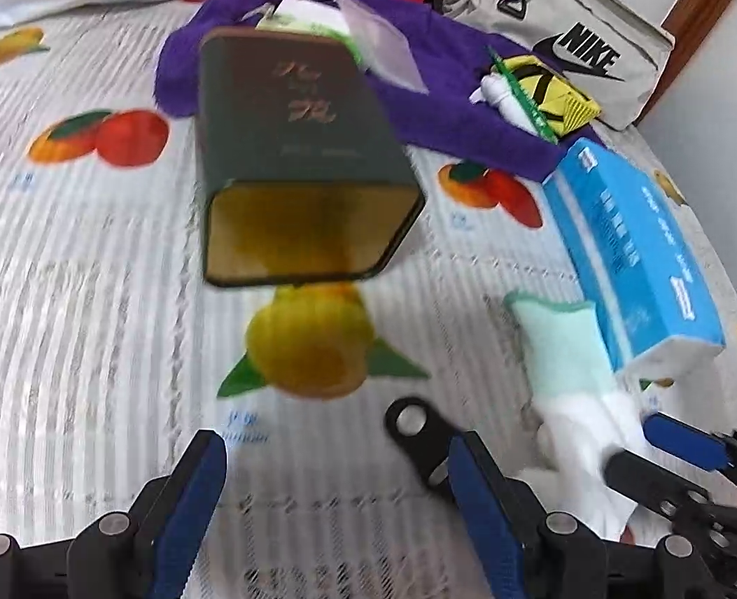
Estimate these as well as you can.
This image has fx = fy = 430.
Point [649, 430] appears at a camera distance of 7.9 inches.
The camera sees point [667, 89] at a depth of 23.0 inches.
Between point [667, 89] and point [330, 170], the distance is 31.7 inches.
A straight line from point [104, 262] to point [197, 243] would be 1.7 inches long.
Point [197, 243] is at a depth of 7.1 inches.
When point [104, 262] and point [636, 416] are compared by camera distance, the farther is point [636, 416].
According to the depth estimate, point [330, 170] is 5.5 inches from the camera.
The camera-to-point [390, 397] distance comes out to 6.8 inches.
